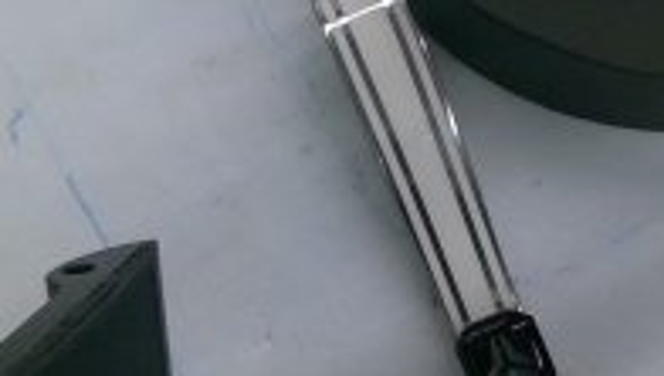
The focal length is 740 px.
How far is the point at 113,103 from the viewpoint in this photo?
0.170 metres

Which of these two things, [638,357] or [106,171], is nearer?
[638,357]

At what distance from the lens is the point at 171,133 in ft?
0.544

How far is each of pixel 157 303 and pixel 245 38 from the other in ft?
0.272

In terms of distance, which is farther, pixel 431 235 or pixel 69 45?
pixel 69 45

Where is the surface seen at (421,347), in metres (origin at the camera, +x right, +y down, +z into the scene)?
(0.018, 0.032, 0.147)

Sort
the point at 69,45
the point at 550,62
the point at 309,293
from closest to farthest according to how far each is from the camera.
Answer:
1. the point at 550,62
2. the point at 309,293
3. the point at 69,45

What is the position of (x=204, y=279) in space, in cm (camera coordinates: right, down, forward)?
(-2.6, 1.9, 15.7)

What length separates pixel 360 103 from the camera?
0.141 m

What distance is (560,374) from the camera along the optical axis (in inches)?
5.59

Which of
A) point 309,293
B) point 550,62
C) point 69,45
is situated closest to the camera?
point 550,62

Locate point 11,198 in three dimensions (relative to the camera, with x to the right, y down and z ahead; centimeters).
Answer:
(-7.0, 0.3, 16.8)

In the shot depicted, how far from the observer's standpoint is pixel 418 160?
0.459 feet

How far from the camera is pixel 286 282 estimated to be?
0.154m

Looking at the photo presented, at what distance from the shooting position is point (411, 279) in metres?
0.151

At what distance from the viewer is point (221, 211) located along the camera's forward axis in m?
0.160

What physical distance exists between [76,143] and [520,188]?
97mm

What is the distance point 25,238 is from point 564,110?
0.119m

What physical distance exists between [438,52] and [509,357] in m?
0.067

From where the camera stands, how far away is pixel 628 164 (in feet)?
0.491

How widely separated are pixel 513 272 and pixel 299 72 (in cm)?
6.3
